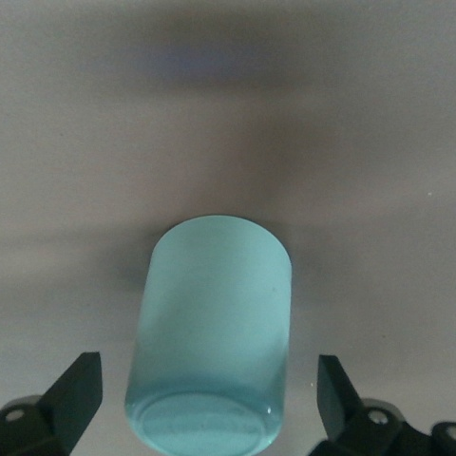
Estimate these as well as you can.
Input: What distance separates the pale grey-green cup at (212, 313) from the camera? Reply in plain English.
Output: Around 5.3 in.
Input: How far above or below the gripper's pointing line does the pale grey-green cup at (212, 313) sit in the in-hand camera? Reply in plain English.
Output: Around 1.3 in up, I think.
